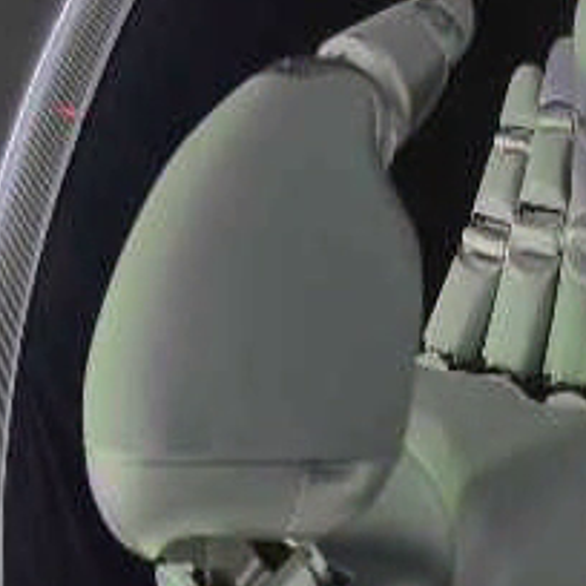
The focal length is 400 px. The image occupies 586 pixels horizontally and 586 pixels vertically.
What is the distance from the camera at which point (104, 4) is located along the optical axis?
4.022 feet

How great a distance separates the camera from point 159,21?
1.141 meters

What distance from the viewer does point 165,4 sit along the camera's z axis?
3.762 feet

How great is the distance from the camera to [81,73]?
47.65 inches

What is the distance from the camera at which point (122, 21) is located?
1.267 m

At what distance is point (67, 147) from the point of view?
3.950ft

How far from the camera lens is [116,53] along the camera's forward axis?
4.087 feet

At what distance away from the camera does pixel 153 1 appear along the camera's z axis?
1.186m

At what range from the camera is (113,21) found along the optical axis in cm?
124.5
